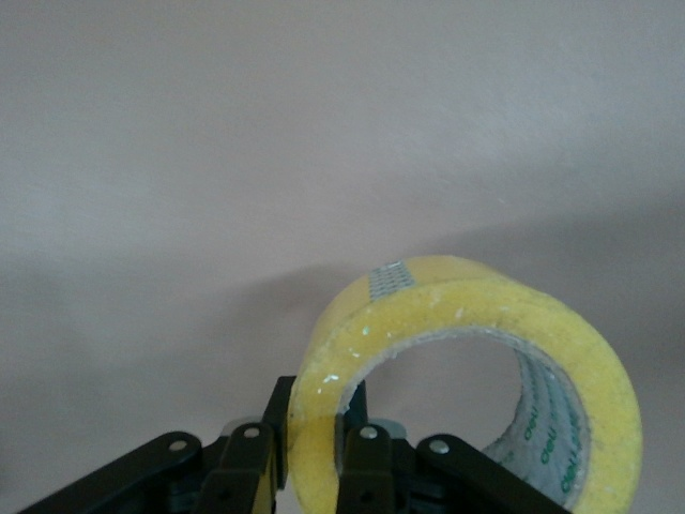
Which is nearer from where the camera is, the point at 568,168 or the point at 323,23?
the point at 323,23

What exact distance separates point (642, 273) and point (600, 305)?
0.039 metres

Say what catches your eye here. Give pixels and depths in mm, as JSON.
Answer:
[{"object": "roll", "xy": [460, 289], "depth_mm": 122}]

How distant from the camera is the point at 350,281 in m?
0.272

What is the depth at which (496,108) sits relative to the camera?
0.268 metres

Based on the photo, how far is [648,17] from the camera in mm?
272

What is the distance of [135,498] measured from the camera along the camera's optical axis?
9.5cm

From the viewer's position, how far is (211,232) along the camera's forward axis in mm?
257

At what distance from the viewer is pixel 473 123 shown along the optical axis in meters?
0.267

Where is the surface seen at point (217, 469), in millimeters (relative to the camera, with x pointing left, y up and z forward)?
(30, -48, 95)

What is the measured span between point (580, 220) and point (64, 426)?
36.9cm

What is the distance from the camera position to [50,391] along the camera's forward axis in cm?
25.9

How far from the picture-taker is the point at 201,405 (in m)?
0.272

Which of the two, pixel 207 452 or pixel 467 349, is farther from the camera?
pixel 467 349

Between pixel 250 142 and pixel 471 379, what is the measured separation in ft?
0.714

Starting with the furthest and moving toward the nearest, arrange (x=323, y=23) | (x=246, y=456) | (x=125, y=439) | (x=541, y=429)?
1. (x=125, y=439)
2. (x=323, y=23)
3. (x=541, y=429)
4. (x=246, y=456)

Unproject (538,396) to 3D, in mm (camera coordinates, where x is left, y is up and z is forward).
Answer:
(-76, -53, 163)

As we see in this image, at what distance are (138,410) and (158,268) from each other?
9.5cm
